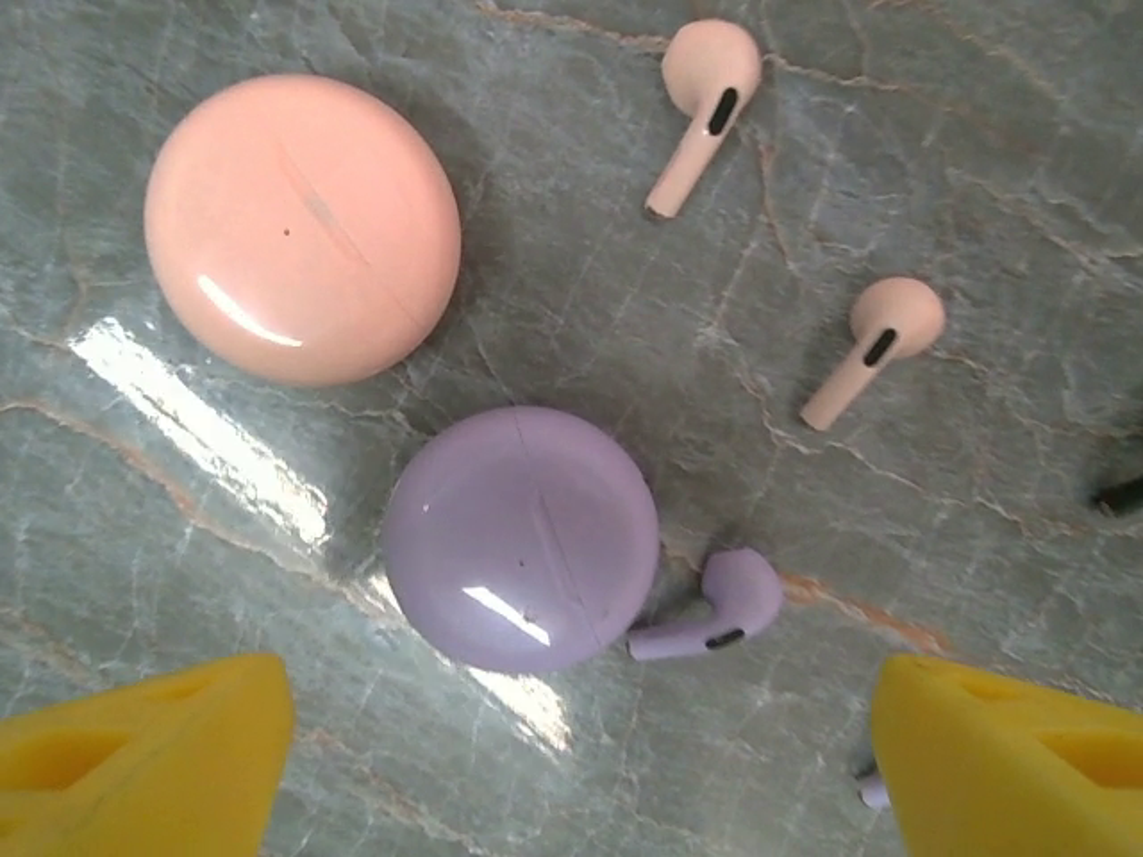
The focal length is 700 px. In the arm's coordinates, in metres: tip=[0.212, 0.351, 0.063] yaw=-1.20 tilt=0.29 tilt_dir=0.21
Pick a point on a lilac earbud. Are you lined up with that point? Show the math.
Lilac earbud: pixel (743, 591)
Spot straight below the gripper: (572, 598)
Error right in the image ≈ 0.034 m
Error up in the image ≈ -0.005 m
Image right, in the arm's axes = (cos(yaw), sin(yaw)) = (cos(-1.20), sin(-1.20)) = (0.362, -0.932)
Image up, in the arm's axes = (-sin(yaw), cos(yaw)) = (0.932, 0.362)
Move = error right * image right + error up * image up = 0.034 * (0.362, -0.932) + (-0.005) * (0.932, 0.362) = (0.008, -0.033) m
Target = tip + move = (0.212, 0.351) + (0.008, -0.033) = (0.220, 0.318) m
Length of the move = sqrt(0.008^2 + (-0.033)^2) = 0.034 m
Lined up (within 0.02 m)? 0.034 >= 0.02, so no
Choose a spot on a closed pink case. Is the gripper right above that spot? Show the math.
Closed pink case: pixel (300, 227)
Spot straight below the gripper: (572, 598)
Error right in the image ≈ -0.042 m
Error up in the image ≈ 0.063 m
Image right, in the arm's axes = (cos(yaw), sin(yaw)) = (cos(-1.20), sin(-1.20)) = (0.362, -0.932)
Image up, in the arm's axes = (-sin(yaw), cos(yaw)) = (0.932, 0.362)
Move = error right * image right + error up * image up = -0.042 * (0.362, -0.932) + 0.063 * (0.932, 0.362) = (0.044, 0.062) m
Target = tip + move = (0.212, 0.351) + (0.044, 0.062) = (0.256, 0.413) m
Length of the move = sqrt(0.044^2 + 0.062^2) = 0.076 m
Lined up (within 0.02 m)? 0.076 >= 0.02, so no
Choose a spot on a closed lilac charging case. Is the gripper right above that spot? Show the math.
Closed lilac charging case: pixel (520, 536)
Spot straight below the gripper: (572, 598)
Error right in the image ≈ -0.009 m
Error up in the image ≈ 0.011 m
Image right, in the arm's axes = (cos(yaw), sin(yaw)) = (cos(-1.20), sin(-1.20)) = (0.362, -0.932)
Image up, in the arm's axes = (-sin(yaw), cos(yaw)) = (0.932, 0.362)
Move = error right * image right + error up * image up = -0.009 * (0.362, -0.932) + 0.011 * (0.932, 0.362) = (0.007, 0.012) m
Target = tip + move = (0.212, 0.351) + (0.007, 0.012) = (0.219, 0.363) m
Length of the move = sqrt(0.007^2 + 0.012^2) = 0.014 m
Lined up (within 0.02 m)? 0.014 < 0.02, so yes
